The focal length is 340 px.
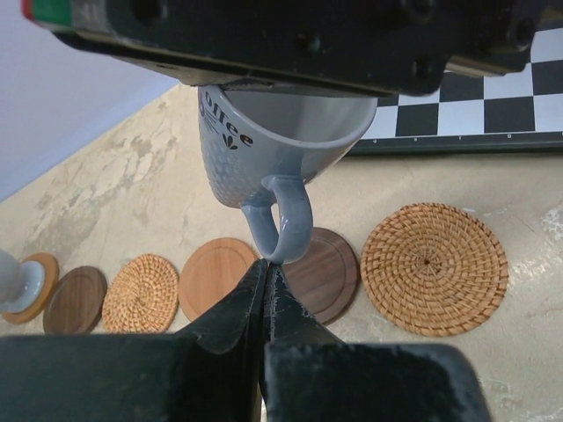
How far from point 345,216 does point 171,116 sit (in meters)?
0.30

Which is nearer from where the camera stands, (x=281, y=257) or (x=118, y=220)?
(x=281, y=257)

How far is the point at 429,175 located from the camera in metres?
0.30

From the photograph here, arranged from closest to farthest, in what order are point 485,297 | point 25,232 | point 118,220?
point 485,297 < point 118,220 < point 25,232

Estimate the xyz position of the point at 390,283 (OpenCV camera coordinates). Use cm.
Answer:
(8.2, 5.6, 27.4)

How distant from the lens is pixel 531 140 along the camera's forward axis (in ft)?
0.86

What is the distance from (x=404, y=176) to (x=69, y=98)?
1.595 ft

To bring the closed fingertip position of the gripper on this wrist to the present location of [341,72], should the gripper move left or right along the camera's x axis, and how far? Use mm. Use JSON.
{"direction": "right", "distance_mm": 16}

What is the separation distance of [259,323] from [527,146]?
10.93 inches

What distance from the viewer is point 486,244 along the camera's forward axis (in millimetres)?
259

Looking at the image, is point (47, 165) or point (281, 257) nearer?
point (281, 257)

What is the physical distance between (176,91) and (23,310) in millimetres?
347

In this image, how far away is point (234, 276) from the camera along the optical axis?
32.7cm

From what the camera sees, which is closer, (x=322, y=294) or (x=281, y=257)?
(x=281, y=257)

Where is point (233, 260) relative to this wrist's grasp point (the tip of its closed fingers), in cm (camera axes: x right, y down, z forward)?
(-4.4, 2.1, 18.6)

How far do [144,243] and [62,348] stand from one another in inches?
15.39

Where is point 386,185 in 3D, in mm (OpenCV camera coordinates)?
(92, -26, 315)

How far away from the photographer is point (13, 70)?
446 millimetres

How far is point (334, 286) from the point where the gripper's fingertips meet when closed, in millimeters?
152

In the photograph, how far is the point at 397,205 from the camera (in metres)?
0.30

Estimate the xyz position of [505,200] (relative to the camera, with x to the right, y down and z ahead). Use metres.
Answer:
(0.175, -0.011, 0.272)

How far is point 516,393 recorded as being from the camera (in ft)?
0.73

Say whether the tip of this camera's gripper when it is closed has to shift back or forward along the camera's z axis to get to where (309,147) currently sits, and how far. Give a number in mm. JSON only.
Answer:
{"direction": "back", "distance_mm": 35}

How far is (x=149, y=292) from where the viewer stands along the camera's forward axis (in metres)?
0.36

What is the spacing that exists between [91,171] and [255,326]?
0.50 m

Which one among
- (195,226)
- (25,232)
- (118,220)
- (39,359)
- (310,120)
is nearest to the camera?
(39,359)

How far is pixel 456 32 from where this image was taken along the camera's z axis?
5.3 centimetres
